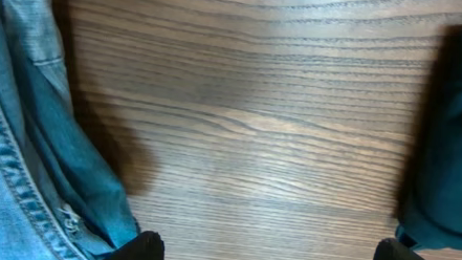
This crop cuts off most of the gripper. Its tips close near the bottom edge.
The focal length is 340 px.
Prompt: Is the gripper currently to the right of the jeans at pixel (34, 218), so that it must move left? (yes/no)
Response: yes

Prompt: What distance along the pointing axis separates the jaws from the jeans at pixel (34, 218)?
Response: 6.8 cm.

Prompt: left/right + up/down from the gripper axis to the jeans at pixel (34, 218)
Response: 12.4 cm to the left, then 4.8 cm down.

